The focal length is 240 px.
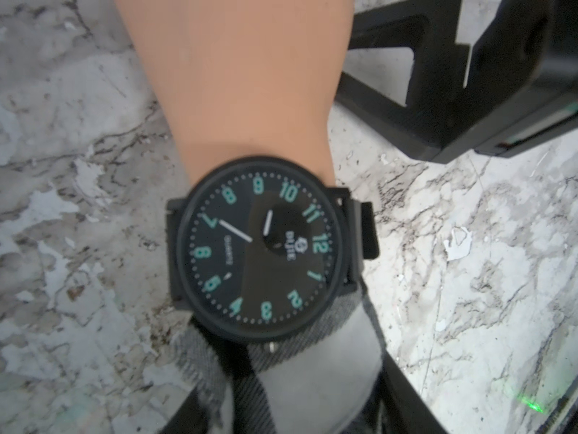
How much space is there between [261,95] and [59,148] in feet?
0.252

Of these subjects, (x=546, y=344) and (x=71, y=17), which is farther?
(x=546, y=344)

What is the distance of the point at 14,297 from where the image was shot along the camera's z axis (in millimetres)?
85

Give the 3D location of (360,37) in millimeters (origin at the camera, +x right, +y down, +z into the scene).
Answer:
(31, -73, 106)

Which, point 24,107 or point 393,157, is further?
point 393,157

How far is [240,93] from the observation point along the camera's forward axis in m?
0.071

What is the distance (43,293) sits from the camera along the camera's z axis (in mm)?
88

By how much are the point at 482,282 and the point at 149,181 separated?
20.7cm

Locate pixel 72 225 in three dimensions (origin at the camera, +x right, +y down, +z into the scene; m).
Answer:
(-0.078, 0.003, 0.091)

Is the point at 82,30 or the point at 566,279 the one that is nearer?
the point at 82,30

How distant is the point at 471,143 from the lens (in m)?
0.088

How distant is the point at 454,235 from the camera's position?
155 millimetres

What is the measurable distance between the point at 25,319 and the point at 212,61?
0.102 m

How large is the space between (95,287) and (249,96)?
0.086 m

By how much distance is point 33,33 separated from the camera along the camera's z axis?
8.9 cm

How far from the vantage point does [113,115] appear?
0.096 meters

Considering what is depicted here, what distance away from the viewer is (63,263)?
0.294 feet

